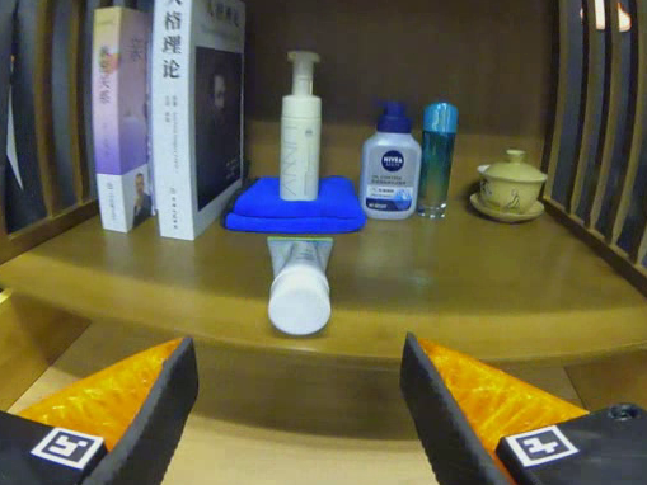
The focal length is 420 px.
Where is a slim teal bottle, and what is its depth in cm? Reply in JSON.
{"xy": [436, 155], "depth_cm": 43.2}
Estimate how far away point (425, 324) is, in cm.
24.5
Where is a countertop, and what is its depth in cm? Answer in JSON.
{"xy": [462, 292], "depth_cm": 28.5}
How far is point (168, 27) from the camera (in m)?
0.32
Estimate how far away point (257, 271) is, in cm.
31.5
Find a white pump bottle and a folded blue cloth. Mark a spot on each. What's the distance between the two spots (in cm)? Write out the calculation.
White pump bottle: pixel (300, 133), depth ≈ 43.9 cm
Folded blue cloth: pixel (294, 206), depth ≈ 40.1 cm
Gap in the image plane ≈ 8.6 cm
Depth gap = 43.9 - 40.1 = 3.8 cm
Distance = √(gap in the image plane² + depth gap²) = √(8.6² + 3.8²) = 9.4 cm
